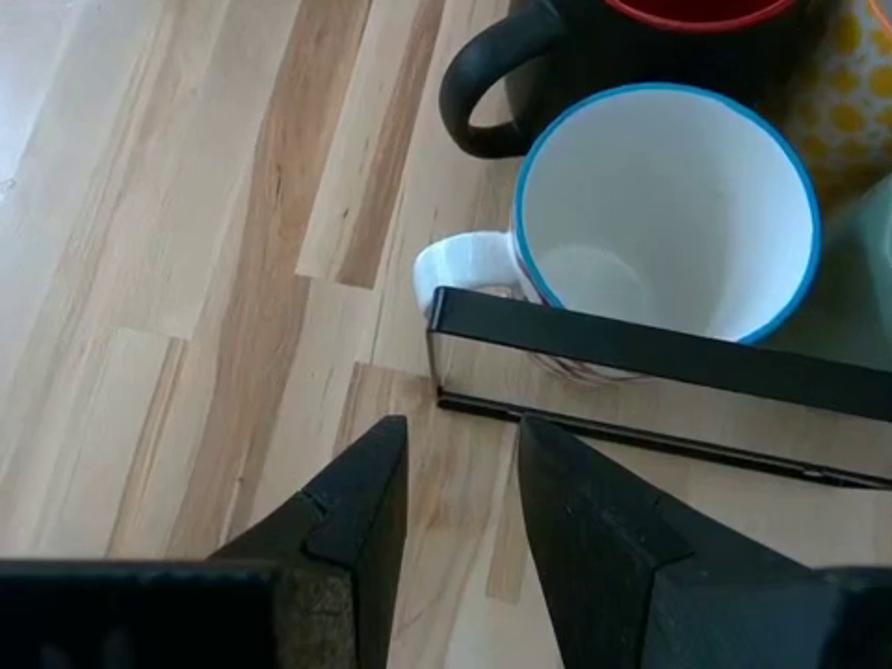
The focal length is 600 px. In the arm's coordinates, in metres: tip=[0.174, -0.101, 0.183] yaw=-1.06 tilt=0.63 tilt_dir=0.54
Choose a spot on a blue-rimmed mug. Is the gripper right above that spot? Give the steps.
Blue-rimmed mug: pixel (664, 214)
Going straight down, the gripper lands at: (447, 487)
Offset right in the image ≈ 0.078 m
Offset up in the image ≈ 0.093 m
Image right, in the arm's axes = (cos(yaw), sin(yaw)) = (cos(-1.06), sin(-1.06)) = (0.489, -0.872)
Image up, in the arm's axes = (-sin(yaw), cos(yaw)) = (0.872, 0.489)
Move = offset right × image right + offset up × image up = 0.078 × (0.489, -0.872) + 0.093 × (0.872, 0.489) = (0.119, -0.023) m
Goal = tip + move = (0.174, -0.101) + (0.119, -0.023) = (0.293, -0.124) m
Distance to move = √(0.119² + (-0.023)²) = 0.121 m
Lined up (within 0.02 m)? 0.121 ≥ 0.02, so no
